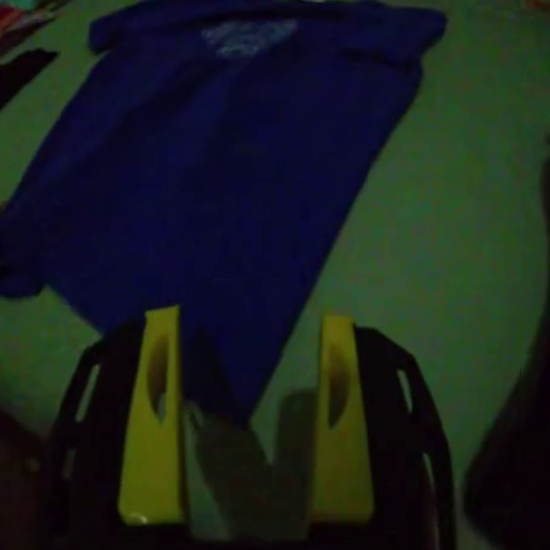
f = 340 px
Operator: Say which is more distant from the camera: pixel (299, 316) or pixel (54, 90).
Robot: Pixel (54, 90)
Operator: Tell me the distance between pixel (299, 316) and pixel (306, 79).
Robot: Roughly 10.8 inches
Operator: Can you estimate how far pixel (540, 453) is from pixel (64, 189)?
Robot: Roughly 18.1 inches
